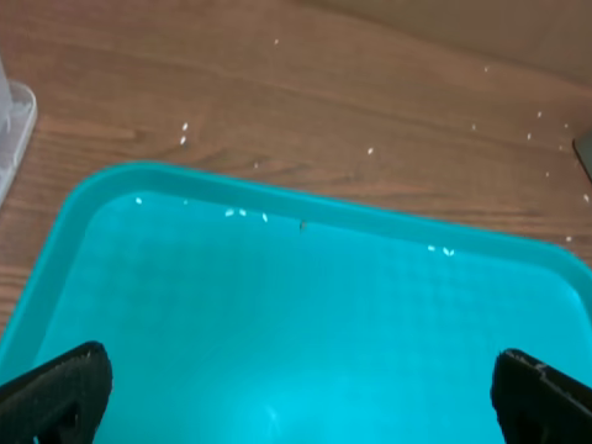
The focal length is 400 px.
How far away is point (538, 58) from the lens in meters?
0.521

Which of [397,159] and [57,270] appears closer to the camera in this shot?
[57,270]

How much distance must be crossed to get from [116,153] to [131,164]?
3.3cm

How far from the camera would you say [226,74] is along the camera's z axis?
1.206ft

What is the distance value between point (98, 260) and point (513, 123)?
17.34 inches

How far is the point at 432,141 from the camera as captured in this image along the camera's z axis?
393 millimetres

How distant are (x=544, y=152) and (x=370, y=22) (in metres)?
0.251

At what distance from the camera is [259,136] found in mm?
337

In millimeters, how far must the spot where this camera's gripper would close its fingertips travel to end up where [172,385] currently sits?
151

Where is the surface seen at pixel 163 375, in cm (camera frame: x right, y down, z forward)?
(-7.3, 8.4, 22.0)

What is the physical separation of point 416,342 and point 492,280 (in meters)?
0.095

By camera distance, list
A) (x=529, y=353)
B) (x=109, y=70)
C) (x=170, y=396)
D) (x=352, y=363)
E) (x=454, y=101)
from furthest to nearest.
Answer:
(x=454, y=101) → (x=109, y=70) → (x=529, y=353) → (x=352, y=363) → (x=170, y=396)

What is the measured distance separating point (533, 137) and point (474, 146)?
0.094 m

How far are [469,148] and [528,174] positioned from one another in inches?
2.70

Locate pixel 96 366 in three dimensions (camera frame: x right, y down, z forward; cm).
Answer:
(-4.5, 3.2, 9.0)

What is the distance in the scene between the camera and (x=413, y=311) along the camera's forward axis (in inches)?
11.11

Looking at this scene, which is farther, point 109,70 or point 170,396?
point 109,70

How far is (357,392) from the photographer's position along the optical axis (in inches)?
9.51

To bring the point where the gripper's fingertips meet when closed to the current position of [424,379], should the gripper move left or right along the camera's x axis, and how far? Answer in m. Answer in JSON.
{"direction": "right", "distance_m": 0.083}

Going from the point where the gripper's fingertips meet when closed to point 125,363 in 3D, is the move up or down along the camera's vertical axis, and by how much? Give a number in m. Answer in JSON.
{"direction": "down", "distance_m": 0.043}

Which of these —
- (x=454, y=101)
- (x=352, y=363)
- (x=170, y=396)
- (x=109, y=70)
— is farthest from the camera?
(x=454, y=101)

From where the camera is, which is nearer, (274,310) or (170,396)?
(170,396)

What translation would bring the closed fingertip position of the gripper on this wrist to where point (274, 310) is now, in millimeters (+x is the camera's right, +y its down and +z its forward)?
(-15, 22, 161)

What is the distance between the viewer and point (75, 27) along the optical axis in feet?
1.149

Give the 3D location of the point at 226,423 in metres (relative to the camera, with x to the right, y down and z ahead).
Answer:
(-0.037, 0.109, 0.215)

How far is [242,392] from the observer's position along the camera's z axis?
8.87 inches

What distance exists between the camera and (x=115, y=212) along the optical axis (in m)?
0.263
